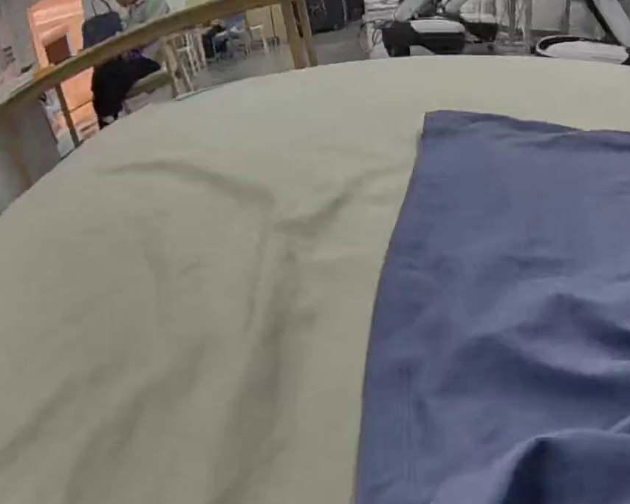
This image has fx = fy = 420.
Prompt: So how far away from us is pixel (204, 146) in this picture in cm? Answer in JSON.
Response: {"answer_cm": 57.0}

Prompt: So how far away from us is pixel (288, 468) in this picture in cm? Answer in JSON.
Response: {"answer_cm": 15.5}

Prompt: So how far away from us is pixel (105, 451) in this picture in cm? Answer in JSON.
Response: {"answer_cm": 18.7}

